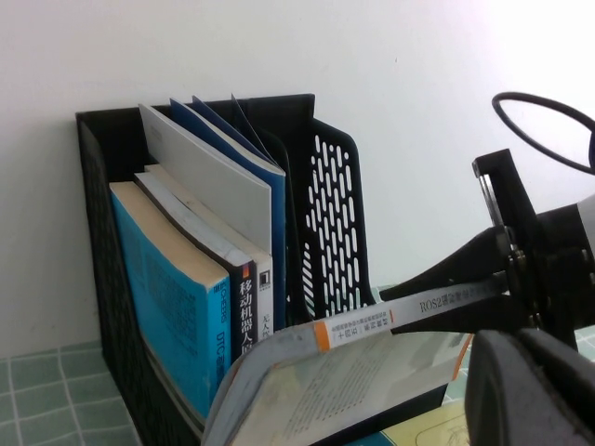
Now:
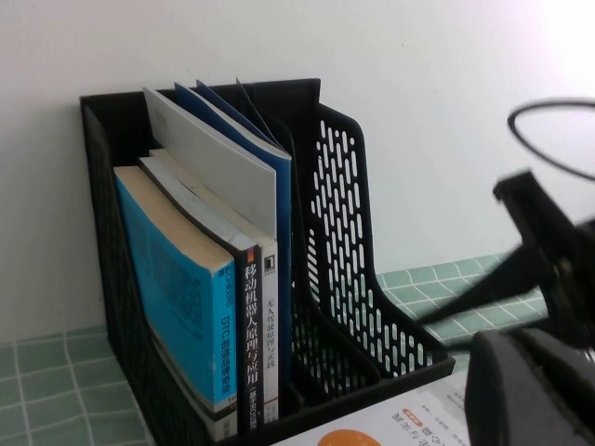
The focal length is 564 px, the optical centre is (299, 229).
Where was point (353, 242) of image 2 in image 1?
[348, 256]
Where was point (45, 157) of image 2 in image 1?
[40, 173]
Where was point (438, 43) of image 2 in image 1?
[431, 58]
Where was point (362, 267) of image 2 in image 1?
[357, 280]
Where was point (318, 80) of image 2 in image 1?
[312, 95]
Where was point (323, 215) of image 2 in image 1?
[319, 228]
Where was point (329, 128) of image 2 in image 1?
[324, 143]
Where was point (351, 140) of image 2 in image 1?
[346, 155]
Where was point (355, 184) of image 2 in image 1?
[350, 198]
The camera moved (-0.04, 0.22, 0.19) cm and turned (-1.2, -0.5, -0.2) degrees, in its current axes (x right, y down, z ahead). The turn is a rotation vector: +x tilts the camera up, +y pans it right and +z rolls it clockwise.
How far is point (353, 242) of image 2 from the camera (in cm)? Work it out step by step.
In image 1: (348, 256)
Lens distortion: small
Without the rotation = (348, 256) rotated by (1.2, 0.5, 0.2) degrees = (353, 244)
Disparity in y = 244 - 242 = 2 px, too small to triangulate
Depth by eye ~ 61.3 cm
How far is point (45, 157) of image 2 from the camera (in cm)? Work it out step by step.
In image 1: (40, 173)
Lens distortion: small
Without the rotation = (40, 173) rotated by (1.2, 0.5, 0.2) degrees = (46, 160)
Disparity in y = 160 - 157 = 3 px, too small to triangulate
Depth by eye ~ 53.0 cm
